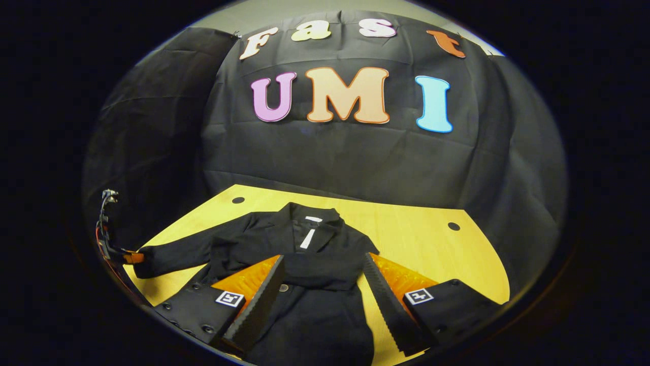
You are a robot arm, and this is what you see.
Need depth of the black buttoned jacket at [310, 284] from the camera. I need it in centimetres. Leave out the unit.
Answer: 28.5
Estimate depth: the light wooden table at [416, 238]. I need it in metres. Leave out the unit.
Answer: 0.426
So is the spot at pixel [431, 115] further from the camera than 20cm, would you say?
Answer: Yes
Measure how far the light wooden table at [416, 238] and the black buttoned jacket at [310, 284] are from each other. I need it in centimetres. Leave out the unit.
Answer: 34.1
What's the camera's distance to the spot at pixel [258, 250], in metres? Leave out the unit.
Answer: 0.371
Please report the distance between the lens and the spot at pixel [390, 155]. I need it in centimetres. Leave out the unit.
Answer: 64.0
